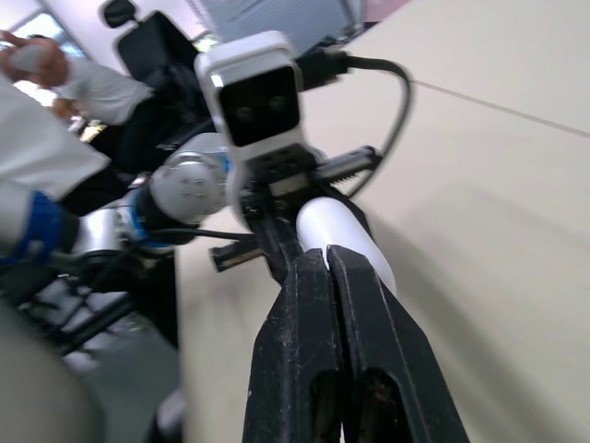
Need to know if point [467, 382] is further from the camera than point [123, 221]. nope
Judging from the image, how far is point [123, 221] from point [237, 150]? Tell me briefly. I'd say 19.6 cm.
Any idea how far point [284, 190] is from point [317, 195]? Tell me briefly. I'd say 1.8 cm.
